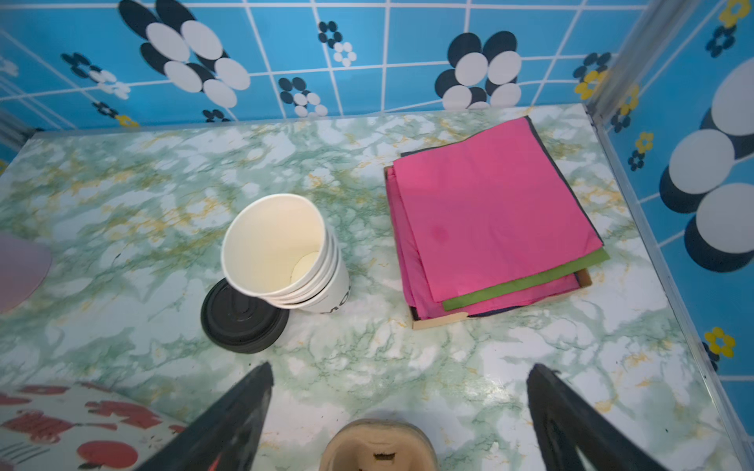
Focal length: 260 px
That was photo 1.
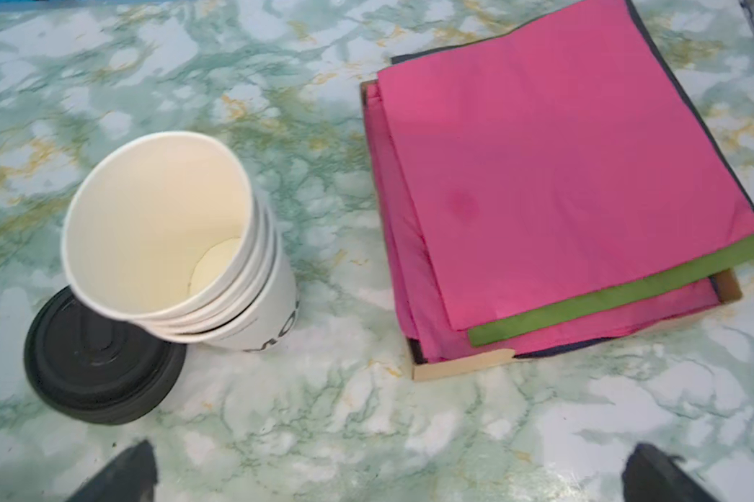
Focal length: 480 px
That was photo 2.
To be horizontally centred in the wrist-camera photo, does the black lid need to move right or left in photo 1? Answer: Right.
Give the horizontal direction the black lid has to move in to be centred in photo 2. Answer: Right.
